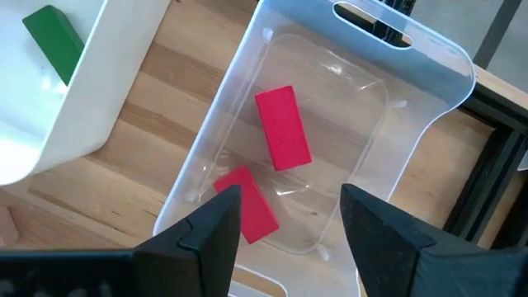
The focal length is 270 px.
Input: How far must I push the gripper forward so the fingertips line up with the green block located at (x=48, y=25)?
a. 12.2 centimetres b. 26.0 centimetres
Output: a
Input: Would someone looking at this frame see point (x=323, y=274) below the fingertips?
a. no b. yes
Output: b
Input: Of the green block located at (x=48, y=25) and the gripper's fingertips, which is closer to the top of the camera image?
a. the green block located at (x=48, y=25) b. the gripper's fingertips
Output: a
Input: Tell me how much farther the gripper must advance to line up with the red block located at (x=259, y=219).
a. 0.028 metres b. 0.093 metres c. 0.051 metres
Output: b
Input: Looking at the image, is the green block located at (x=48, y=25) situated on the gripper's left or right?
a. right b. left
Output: b
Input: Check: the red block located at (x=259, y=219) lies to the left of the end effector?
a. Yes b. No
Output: a
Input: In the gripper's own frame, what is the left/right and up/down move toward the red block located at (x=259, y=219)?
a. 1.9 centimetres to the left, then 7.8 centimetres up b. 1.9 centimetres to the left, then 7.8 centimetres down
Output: b
